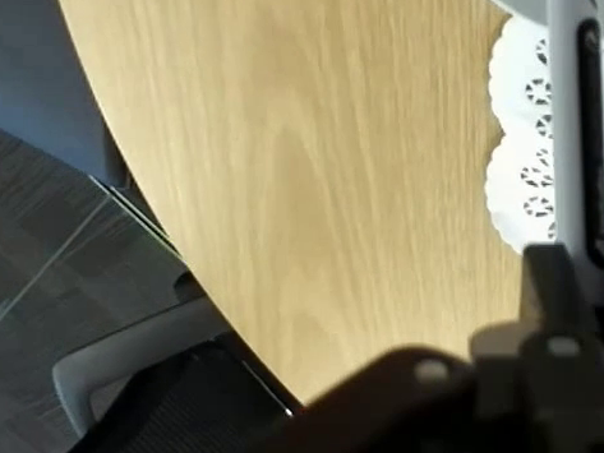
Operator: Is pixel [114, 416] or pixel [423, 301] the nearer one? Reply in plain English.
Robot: Looking at pixel [114, 416] and pixel [423, 301], what sits nearer the lens is pixel [423, 301].
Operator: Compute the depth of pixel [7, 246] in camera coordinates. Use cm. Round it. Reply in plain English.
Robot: By my estimate, pixel [7, 246] is 208 cm from the camera.
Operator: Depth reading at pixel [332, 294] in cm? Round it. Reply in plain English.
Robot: The distance from the camera to pixel [332, 294] comes out to 51 cm.
